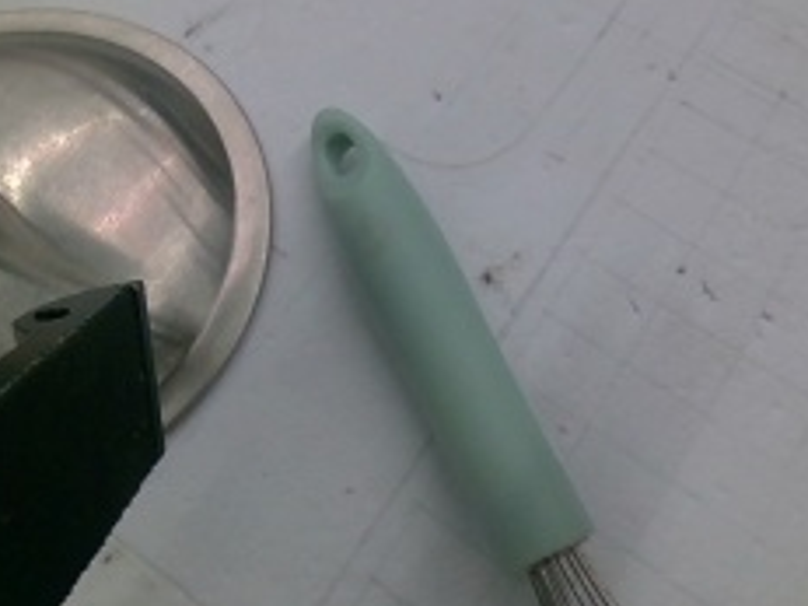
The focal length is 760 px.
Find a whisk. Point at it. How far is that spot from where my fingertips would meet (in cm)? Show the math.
Where the fingertips would meet: at (509, 323), depth ≈ 11.4 cm
Whisk: at (508, 474), depth ≈ 17.5 cm
Forward = object depth - fingertip depth = 17.5 - 11.4 = 6.1 cm
Right of the fingertips ≈ 0.5 cm
Down from the fingertips ≈ 3.9 cm
Distance = √(forward² + right² + down²) = √(6.1² + 0.5² + 3.9²) = 7.3 cm
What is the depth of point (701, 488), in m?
0.18
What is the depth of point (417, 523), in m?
0.18
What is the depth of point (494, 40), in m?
0.23
